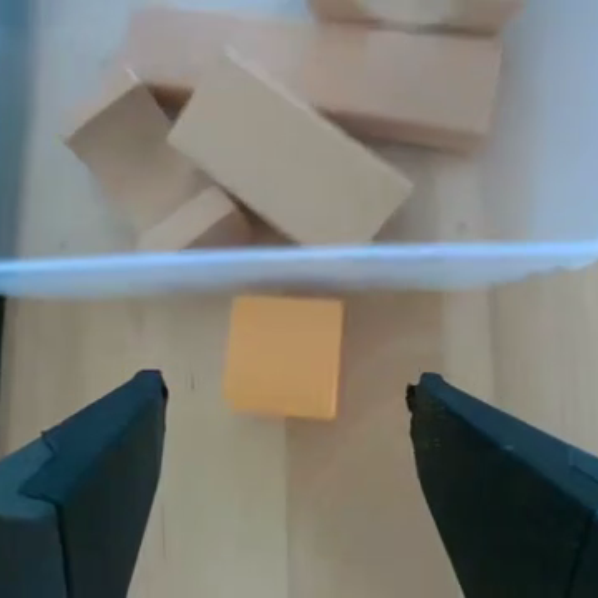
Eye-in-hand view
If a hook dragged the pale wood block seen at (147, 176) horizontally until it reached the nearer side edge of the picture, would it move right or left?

left

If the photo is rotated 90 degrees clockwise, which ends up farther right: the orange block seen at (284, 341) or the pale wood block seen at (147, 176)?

the pale wood block

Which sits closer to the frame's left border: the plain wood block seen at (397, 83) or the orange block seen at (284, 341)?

the orange block

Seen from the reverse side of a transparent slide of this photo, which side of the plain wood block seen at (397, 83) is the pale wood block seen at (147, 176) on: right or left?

right

